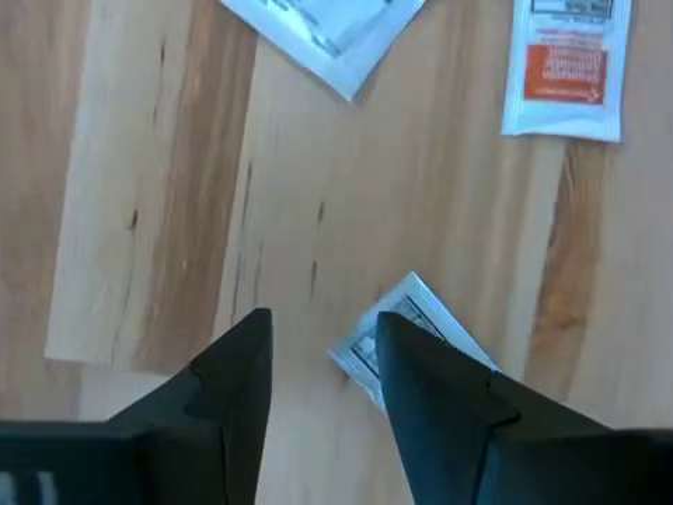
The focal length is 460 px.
[request] Sideways distance, fingertips to the orange label?
[reply] Right: 6.5 centimetres.
[request] How close are the fingertips to the white packet at <571, 32>, distance-wise?
[reply] 10.7 centimetres.
[request] how much up/down does the arm need to go, in the gripper's frame, to face the orange label straight on
[reply] Up: 6.1 centimetres.
